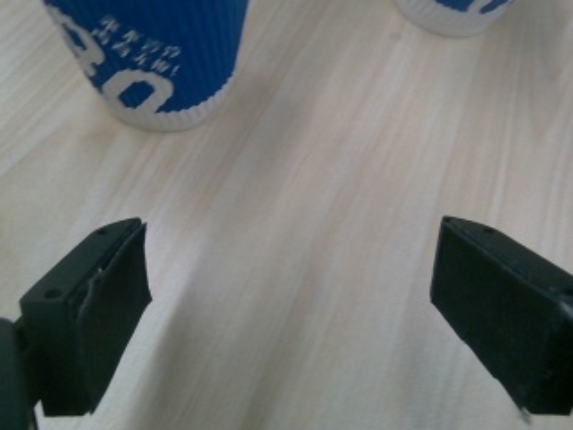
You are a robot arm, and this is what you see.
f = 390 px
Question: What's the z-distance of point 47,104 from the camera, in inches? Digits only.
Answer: 5.9

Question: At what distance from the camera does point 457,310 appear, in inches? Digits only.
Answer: 3.5

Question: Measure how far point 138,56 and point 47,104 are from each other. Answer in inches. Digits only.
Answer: 2.5

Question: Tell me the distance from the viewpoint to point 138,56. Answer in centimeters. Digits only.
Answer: 11.4

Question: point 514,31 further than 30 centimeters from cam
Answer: No.

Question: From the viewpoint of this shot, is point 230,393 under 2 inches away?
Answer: No.

